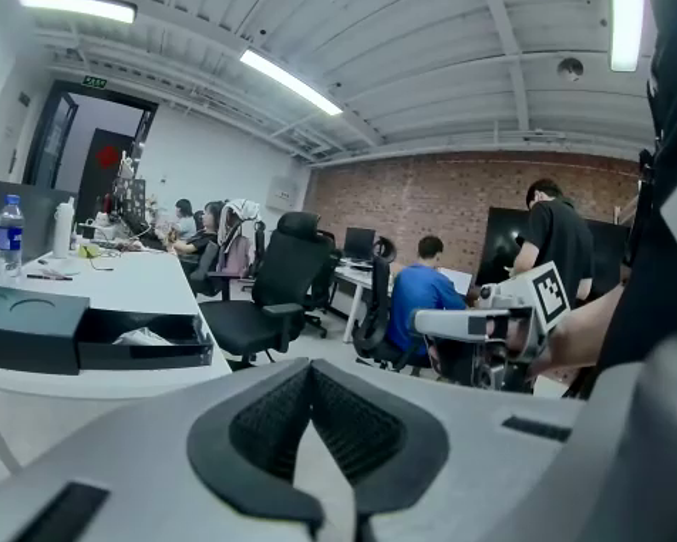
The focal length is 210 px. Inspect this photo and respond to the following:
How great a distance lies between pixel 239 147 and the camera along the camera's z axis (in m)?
3.167

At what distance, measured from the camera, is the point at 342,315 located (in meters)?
3.204

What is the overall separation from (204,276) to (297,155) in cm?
350.7

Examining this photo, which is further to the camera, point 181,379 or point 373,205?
point 373,205

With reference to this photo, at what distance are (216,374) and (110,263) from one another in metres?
0.742

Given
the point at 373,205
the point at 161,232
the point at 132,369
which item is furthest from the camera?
the point at 373,205

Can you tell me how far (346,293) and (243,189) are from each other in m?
2.562

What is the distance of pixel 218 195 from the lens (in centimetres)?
316.5

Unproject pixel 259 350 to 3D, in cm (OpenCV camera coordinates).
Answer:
(-37.6, 39.5, 97.0)

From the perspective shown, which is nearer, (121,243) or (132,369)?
(132,369)

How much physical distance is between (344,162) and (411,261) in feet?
7.125

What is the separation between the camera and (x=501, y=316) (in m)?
0.210

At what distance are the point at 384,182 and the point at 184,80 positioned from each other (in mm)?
3264

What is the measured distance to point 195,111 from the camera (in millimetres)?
2449

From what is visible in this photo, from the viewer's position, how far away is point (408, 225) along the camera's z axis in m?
2.800

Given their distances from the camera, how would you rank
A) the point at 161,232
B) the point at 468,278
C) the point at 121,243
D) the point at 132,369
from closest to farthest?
the point at 132,369 < the point at 121,243 < the point at 161,232 < the point at 468,278

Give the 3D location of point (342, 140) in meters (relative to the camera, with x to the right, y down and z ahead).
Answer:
(0.109, -2.282, 3.380)

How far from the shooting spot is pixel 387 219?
9.895ft

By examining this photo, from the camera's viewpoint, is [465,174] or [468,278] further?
[465,174]

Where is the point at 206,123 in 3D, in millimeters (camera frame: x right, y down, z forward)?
(-2098, -2434, 2641)

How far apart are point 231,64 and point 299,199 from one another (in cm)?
281.3

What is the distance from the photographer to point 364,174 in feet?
10.986

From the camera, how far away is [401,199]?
2.894 meters
